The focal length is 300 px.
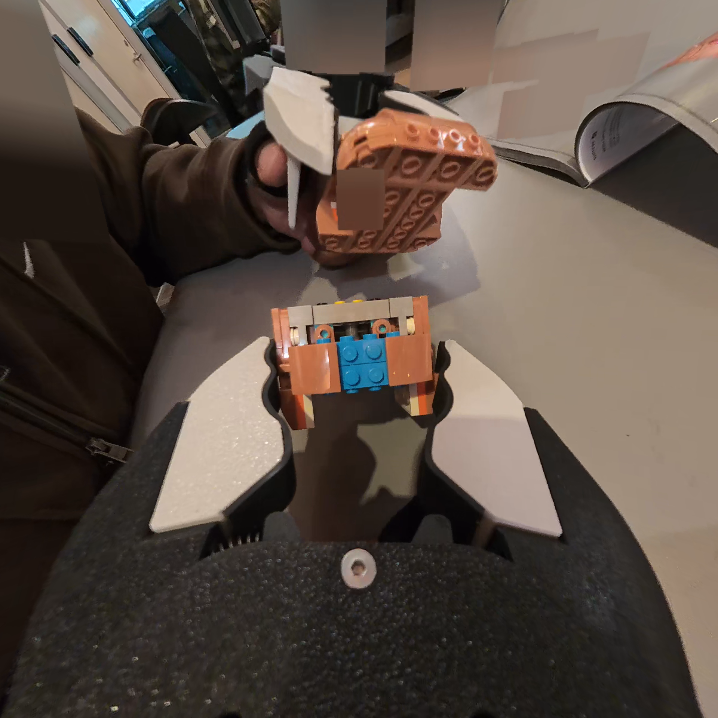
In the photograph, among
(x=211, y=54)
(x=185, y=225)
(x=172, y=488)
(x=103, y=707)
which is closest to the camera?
(x=103, y=707)

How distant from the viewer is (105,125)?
225.0 centimetres

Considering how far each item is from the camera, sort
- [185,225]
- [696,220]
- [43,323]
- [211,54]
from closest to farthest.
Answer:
[696,220] → [43,323] → [185,225] → [211,54]

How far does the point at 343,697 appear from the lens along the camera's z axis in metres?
0.04

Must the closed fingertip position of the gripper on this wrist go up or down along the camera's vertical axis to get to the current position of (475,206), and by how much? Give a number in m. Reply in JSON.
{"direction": "up", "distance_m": 0.105}

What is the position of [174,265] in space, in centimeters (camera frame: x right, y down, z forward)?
(-20.0, -10.2, 32.7)

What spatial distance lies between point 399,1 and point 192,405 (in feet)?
2.12

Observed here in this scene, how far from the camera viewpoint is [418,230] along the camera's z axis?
0.15 m

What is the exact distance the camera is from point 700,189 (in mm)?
163

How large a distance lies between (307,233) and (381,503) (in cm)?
18.1

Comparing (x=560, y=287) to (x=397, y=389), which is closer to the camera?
(x=397, y=389)

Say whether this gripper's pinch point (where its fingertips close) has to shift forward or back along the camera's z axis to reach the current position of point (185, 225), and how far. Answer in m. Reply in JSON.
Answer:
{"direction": "forward", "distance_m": 0.147}

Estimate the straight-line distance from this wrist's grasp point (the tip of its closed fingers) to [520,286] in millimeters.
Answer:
107

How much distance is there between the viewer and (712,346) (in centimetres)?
12.8

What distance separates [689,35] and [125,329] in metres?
0.51

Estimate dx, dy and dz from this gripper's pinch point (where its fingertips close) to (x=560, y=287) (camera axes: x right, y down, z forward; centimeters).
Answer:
(11.3, -3.2, 2.3)

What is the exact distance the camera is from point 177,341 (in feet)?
0.95

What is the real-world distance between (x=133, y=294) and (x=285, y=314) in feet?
0.84

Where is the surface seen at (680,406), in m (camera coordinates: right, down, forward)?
(0.131, 0.019, 0.123)

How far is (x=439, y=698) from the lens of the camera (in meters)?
0.04

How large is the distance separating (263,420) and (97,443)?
220 millimetres

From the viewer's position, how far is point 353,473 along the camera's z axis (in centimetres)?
16.1

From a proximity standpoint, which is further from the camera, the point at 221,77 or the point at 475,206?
the point at 221,77

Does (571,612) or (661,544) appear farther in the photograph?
(661,544)

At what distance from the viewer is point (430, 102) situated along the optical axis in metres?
0.16

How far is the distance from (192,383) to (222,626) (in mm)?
241

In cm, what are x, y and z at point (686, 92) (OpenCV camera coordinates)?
(14.7, -11.9, 13.5)
